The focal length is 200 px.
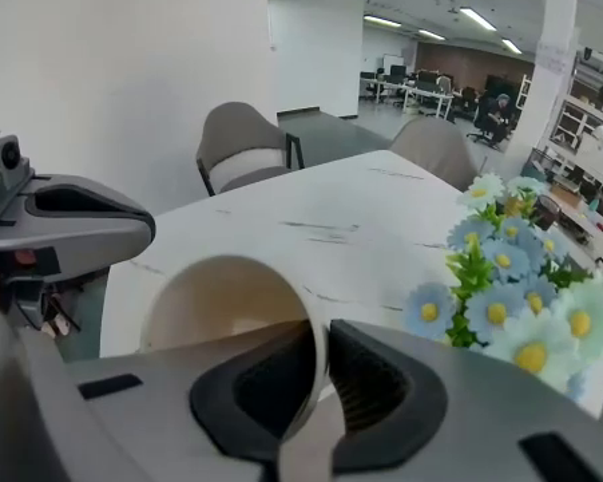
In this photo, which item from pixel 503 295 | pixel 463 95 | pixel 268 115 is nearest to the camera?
pixel 503 295

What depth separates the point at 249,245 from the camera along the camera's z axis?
30.5cm

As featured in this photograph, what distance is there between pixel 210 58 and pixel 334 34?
12.145ft

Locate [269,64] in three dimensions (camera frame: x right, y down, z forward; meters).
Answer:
(-0.196, -0.937, 0.848)

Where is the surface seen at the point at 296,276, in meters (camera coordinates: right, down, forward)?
(-0.007, 0.046, 0.263)

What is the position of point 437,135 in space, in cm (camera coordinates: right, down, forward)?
(52.6, -40.2, 61.0)

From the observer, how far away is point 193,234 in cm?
33.1

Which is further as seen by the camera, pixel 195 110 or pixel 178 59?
pixel 195 110

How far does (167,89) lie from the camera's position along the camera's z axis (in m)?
0.723

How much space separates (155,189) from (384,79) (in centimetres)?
628.2

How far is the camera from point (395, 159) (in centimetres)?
46.5

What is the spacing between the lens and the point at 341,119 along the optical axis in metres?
3.544

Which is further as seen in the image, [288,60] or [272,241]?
[288,60]

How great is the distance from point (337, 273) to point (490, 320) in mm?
190

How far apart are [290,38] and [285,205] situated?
4108 millimetres

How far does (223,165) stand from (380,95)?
6395 mm

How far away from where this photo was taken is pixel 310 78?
10.333ft

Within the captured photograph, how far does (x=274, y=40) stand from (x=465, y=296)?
14.035ft

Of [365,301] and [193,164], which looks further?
[193,164]

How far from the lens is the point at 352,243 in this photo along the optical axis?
29.3cm

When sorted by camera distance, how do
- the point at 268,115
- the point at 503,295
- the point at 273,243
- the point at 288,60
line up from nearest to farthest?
1. the point at 503,295
2. the point at 273,243
3. the point at 268,115
4. the point at 288,60

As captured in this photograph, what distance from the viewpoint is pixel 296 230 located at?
1.046ft

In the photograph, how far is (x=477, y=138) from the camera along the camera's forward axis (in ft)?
10.175
